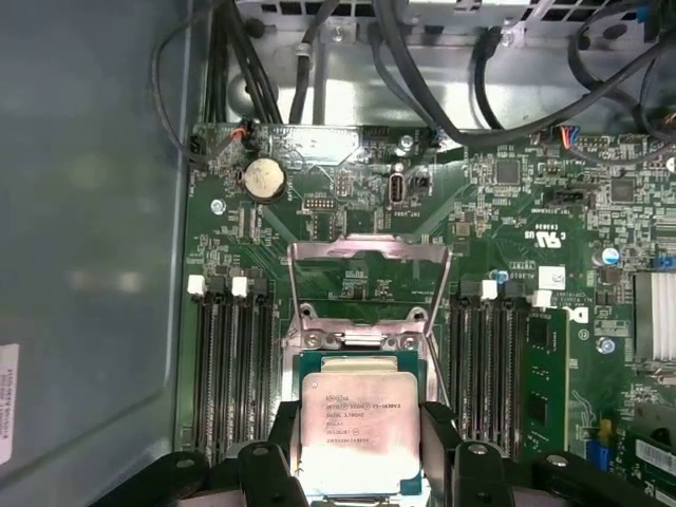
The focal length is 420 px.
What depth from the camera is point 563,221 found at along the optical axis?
0.21 meters

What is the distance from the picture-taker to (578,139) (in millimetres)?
213

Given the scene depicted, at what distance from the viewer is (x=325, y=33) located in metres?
0.23

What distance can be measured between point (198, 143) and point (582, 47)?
21.6 centimetres

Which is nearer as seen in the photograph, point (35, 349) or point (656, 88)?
point (35, 349)

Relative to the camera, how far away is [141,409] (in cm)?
17.7

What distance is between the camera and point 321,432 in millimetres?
154

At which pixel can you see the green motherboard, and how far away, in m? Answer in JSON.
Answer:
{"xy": [506, 211], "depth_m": 0.211}

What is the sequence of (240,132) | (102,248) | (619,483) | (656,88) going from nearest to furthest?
1. (619,483)
2. (102,248)
3. (240,132)
4. (656,88)

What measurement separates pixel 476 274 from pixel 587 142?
90 mm

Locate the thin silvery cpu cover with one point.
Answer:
(371, 248)

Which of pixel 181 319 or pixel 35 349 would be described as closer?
pixel 35 349

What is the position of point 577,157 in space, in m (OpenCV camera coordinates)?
(0.123, -0.051, 0.212)

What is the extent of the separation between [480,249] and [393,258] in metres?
0.04

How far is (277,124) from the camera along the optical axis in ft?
0.71

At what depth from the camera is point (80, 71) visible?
13.1 cm

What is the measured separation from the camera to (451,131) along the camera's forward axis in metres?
0.19

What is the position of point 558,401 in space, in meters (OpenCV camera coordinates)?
(0.094, 0.061, 0.175)

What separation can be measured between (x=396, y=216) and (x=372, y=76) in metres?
0.08
